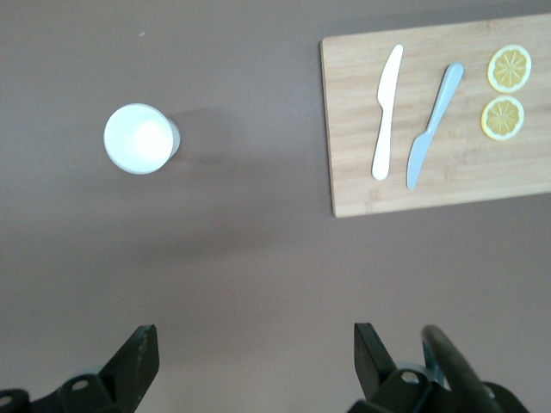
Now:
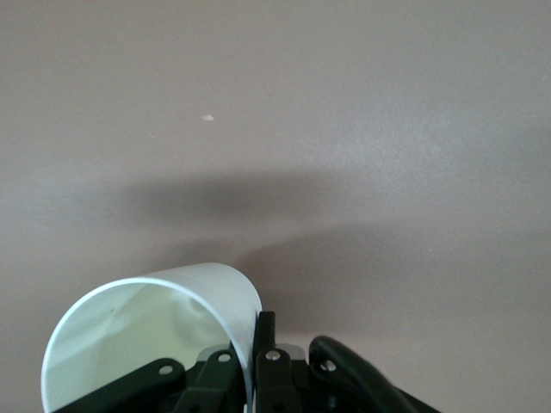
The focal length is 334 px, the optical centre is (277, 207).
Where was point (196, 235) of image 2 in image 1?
[142, 96]
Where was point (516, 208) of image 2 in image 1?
[290, 82]
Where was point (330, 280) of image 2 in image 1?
[208, 117]
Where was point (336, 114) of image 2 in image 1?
[207, 35]
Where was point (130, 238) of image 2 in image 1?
[108, 98]
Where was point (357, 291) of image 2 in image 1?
[221, 123]
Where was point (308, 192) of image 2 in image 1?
[196, 74]
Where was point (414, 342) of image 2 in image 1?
[248, 147]
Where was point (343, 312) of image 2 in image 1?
[215, 133]
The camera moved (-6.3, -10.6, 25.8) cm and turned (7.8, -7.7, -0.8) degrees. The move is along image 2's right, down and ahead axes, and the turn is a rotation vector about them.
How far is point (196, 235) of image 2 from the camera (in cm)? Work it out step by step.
Same point in image 1: (142, 96)
Lens distortion: small
Without the rotation = (142, 96) rotated by (-7.8, 7.7, 0.8) degrees = (197, 147)
Parallax in y = 147 - 235 = -88 px
Pixels from centre = 147 - 207 = -60 px
Depth = (focal length · move down - pixels from centre · move ahead) / parallax = (334 · (-10.6) - (-60) · 25.8) / (-88) = (-3540.4 - (-1548)) / (-88) = -1992.4 / (-88) = 22.6 cm
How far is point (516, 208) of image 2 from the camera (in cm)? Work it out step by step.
Same point in image 1: (290, 82)
Lens distortion: small
Without the rotation = (290, 82) rotated by (-7.8, 7.7, 0.8) degrees = (335, 131)
Parallax in x = 335 - 516 = -181 px
Pixels from centre = 335 - 277 = 58 px
Depth = (focal length · move right - pixels from centre · move ahead) / parallax = (334 · (-6.3) - 58 · 25.8) / (-181) = (-2104.2 - 1496.4) / (-181) = -3600.6 / (-181) = 19.9 cm
